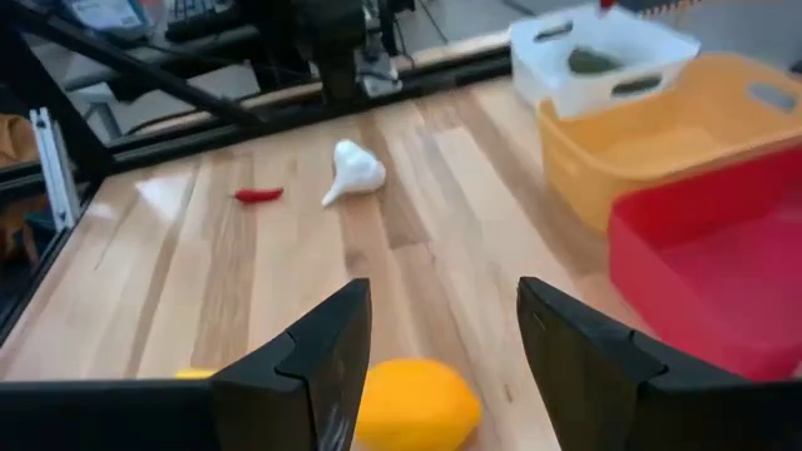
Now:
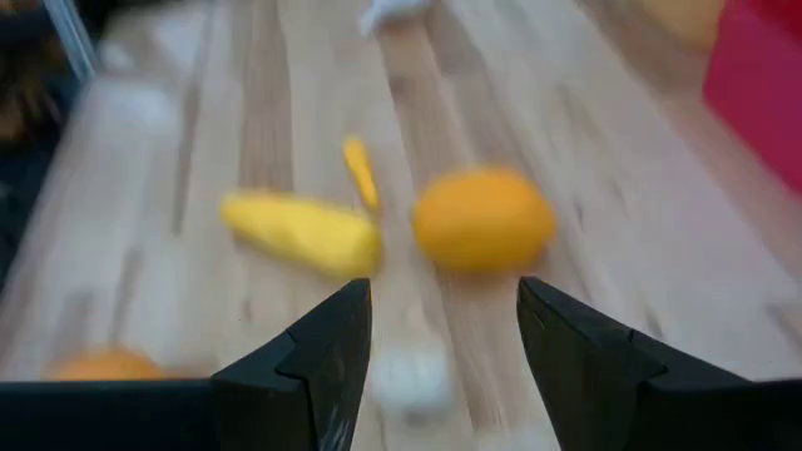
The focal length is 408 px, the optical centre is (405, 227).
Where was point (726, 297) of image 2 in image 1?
out of view
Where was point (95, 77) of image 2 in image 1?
[76, 228]
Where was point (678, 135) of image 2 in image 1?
hidden
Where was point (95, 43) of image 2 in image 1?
[84, 199]
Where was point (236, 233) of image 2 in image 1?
hidden
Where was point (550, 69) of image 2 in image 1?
[484, 247]
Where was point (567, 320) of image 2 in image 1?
on the gripper
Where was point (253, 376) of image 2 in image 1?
on the gripper
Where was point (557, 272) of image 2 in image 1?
out of view
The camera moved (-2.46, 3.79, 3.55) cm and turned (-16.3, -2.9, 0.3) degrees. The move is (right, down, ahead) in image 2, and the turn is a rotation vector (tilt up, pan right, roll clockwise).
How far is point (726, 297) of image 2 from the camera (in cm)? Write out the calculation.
Same point in image 1: out of view, so can't triangulate
Estimated depth ≈ 20.5 cm
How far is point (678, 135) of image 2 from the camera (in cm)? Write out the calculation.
Same point in image 1: hidden, so can't triangulate
Estimated depth ≈ 26.0 cm
